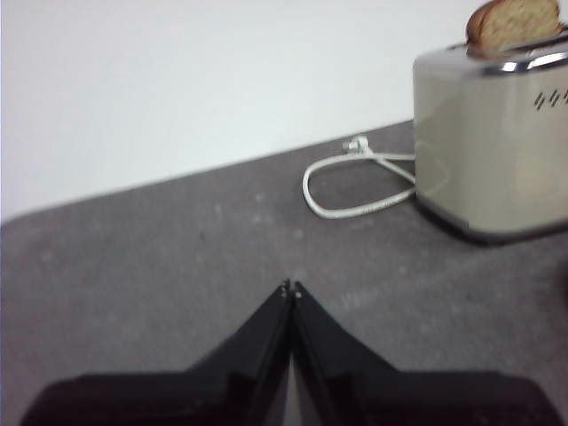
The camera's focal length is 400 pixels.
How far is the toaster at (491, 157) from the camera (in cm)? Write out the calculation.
True size ≈ 16.7 cm
Edge pixels: (490, 61), (493, 240)
Apparent size = √((493 - 490)² + (240 - 61)²) = 179 px
Depth = focal length · true size / apparent size = 400 · 16.7 / 179 = 37.3 cm
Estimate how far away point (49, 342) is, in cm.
39.0
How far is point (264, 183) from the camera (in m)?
0.668
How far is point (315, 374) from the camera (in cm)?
8.3
